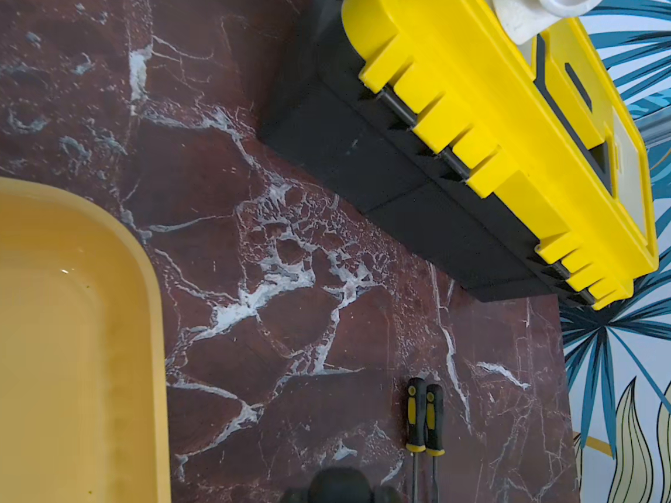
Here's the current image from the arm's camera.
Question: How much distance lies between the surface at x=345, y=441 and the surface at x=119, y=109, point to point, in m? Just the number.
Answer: 0.280

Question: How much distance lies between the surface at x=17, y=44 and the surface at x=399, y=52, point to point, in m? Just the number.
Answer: 0.216

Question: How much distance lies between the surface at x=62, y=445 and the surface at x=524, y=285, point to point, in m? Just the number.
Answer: 0.406

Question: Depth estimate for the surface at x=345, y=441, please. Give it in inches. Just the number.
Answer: 12.4

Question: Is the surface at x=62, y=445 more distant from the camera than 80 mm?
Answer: Yes.

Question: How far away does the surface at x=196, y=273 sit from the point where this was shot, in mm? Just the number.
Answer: 268

